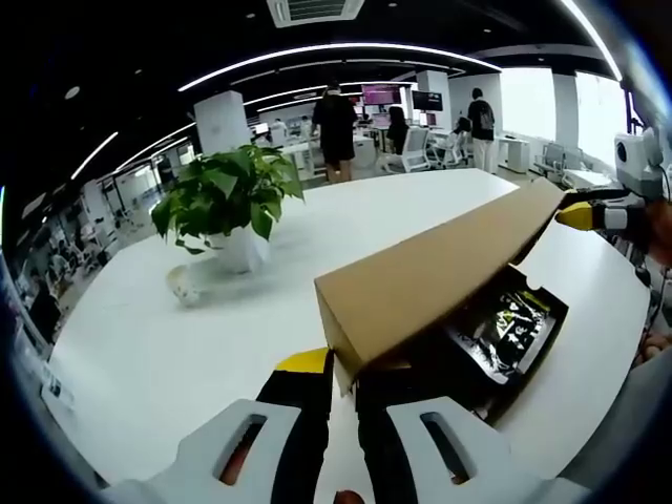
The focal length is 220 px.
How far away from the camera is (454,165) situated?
3033mm

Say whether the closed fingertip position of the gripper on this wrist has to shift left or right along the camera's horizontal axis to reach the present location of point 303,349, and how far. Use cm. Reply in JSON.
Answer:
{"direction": "left", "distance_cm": 6.0}

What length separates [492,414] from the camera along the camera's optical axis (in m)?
0.164

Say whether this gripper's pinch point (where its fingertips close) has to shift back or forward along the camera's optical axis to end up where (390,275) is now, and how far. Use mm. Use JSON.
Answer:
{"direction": "back", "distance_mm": 27}

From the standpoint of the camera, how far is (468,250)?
0.109 metres

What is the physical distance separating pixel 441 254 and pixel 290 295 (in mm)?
368

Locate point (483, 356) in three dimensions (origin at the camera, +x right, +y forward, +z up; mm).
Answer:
(156, 192, -118)

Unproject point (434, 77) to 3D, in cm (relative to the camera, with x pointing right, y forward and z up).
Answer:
(256.6, 449.8, 493.4)

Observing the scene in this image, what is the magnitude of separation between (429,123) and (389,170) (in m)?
1.784

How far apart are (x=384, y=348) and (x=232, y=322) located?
1.308ft

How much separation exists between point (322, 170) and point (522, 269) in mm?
2893

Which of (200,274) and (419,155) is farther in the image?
(419,155)

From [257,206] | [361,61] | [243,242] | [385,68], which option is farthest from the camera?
[385,68]

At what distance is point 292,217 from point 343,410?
0.636 meters

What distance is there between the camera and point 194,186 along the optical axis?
354 millimetres

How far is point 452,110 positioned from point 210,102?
6.591 meters

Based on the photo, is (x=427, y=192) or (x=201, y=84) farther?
(x=201, y=84)

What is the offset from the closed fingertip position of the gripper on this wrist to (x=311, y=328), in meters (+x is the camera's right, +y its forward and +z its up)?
(-0.052, 0.232, -0.080)

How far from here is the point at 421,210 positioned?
2.198 ft

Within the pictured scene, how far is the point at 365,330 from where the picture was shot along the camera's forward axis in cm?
7.6

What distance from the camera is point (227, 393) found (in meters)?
0.253

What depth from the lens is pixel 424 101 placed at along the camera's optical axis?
3.062m

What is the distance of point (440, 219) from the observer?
0.604 m

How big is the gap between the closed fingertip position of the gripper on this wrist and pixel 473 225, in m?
0.110

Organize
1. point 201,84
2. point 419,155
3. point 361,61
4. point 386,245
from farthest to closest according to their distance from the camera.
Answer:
1. point 361,61
2. point 201,84
3. point 419,155
4. point 386,245

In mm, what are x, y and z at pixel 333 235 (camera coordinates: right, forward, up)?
(-29, 606, 41)

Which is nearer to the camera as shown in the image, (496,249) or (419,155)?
(496,249)
